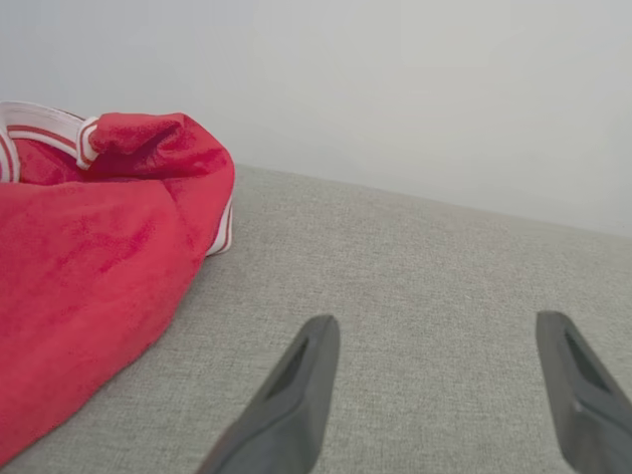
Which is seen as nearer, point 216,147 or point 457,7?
point 216,147

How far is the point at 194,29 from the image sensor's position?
1.950 feet

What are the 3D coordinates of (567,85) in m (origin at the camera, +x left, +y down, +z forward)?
(-0.312, -0.195, 0.574)

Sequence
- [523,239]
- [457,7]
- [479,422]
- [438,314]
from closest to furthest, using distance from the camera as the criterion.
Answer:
[479,422] < [438,314] < [523,239] < [457,7]

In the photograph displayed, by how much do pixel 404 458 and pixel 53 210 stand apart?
203mm

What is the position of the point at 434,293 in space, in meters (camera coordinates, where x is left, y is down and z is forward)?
(-0.074, 0.036, 0.308)

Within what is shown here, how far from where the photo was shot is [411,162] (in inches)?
25.65

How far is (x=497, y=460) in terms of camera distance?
21.6 centimetres

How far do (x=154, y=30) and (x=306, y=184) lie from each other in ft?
0.978

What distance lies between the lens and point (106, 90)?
2.108 feet

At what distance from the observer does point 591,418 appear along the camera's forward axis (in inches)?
2.54

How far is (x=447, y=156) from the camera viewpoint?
0.641 m

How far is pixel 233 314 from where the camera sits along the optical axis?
11.42 inches

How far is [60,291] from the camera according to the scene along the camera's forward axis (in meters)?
0.256

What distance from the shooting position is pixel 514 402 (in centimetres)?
24.0

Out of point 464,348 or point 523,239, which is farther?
point 523,239

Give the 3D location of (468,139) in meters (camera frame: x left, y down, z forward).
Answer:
(-0.197, -0.130, 0.626)

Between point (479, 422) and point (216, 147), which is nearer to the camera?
point (479, 422)

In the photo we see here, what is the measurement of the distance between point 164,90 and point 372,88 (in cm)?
24.1

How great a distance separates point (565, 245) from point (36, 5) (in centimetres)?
59.2

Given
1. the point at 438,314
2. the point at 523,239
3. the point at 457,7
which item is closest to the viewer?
the point at 438,314

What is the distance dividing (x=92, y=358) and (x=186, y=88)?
45.4 centimetres

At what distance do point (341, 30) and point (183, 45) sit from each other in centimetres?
17.6
